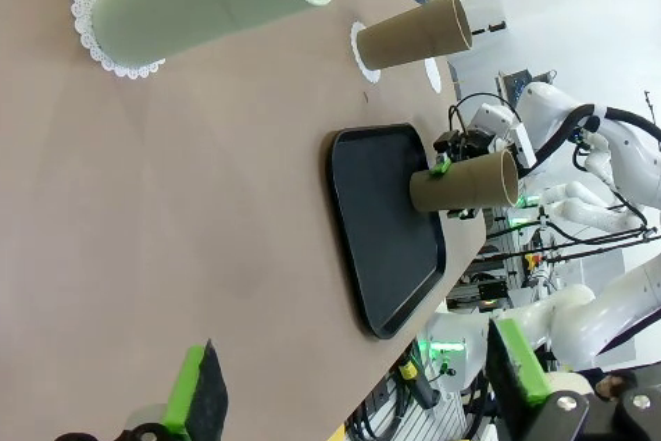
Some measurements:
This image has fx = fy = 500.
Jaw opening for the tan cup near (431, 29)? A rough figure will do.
about 72 mm
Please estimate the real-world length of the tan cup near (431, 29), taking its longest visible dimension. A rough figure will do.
about 164 mm
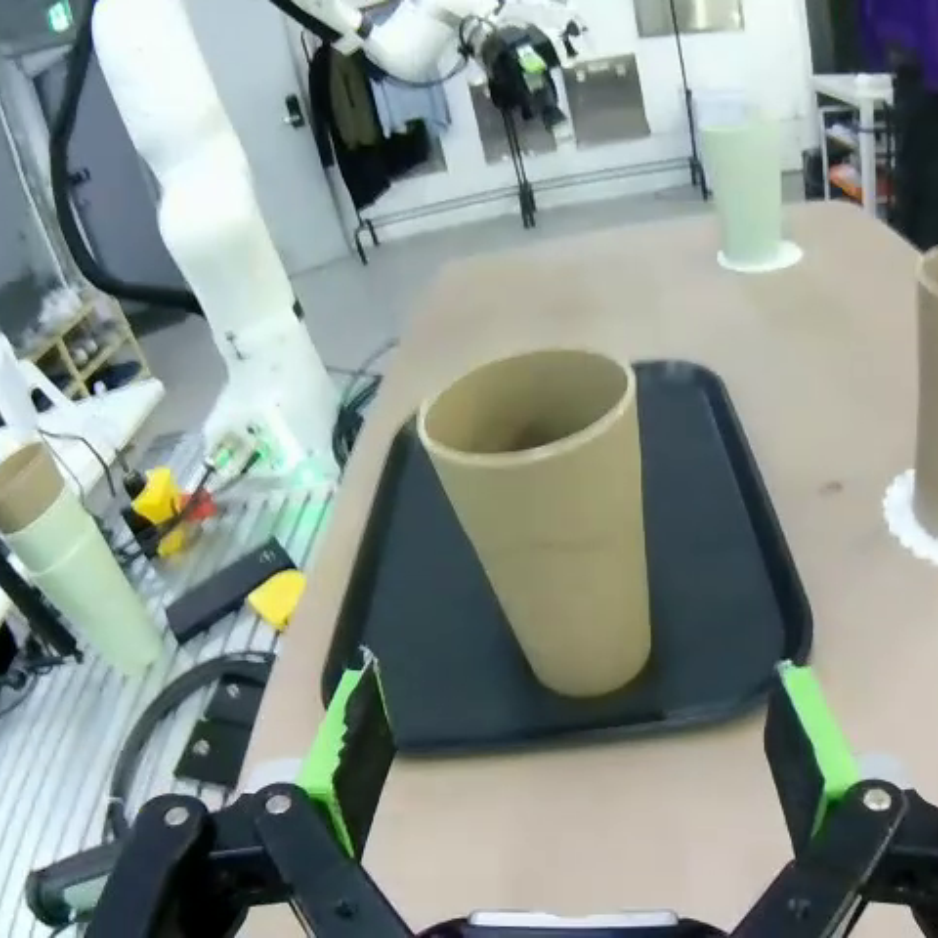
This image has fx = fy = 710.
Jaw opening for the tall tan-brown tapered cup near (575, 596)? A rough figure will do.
about 71 mm
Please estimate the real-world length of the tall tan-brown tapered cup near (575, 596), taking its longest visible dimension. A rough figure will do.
about 160 mm
